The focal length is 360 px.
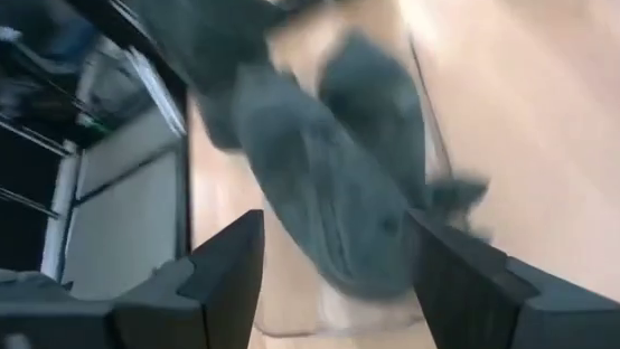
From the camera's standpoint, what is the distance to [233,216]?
0.48 metres

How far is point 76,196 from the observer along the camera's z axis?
2822 mm

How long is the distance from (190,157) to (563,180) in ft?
1.65

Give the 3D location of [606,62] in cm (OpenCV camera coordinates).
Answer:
(28.1, -10.7, 34.8)

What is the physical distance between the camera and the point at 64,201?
9.251 feet

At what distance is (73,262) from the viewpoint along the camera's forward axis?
94.24 inches

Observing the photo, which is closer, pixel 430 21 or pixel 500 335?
pixel 500 335

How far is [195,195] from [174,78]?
0.27 meters

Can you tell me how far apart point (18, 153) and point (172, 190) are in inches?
115.77

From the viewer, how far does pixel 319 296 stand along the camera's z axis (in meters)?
0.37

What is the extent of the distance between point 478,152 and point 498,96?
7.0 cm

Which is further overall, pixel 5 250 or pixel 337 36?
pixel 5 250

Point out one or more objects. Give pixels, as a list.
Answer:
- binned grey hat [332,194]

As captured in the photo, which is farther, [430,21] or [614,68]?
[430,21]

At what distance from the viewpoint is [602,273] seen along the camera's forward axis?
0.28m

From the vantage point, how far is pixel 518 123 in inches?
14.14

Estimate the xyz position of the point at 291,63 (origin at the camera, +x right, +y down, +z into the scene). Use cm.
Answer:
(-3.0, -17.9, 58.0)

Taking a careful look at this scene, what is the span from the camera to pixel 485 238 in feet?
1.06
